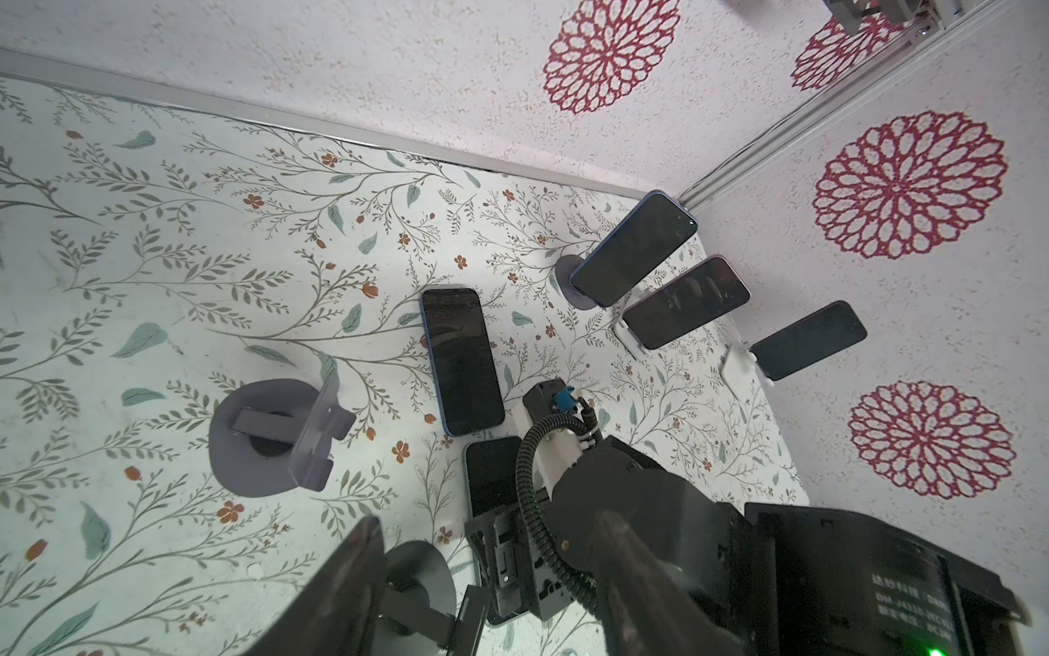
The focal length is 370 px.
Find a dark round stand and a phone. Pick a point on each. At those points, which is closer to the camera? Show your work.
Dark round stand: at (581, 302), depth ≈ 52.5 cm
Phone: at (657, 226), depth ≈ 40.9 cm
Compare the depths: 40.9 < 52.5
Answer: phone
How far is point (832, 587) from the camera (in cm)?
15.1
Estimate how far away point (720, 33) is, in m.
0.482
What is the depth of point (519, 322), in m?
0.455
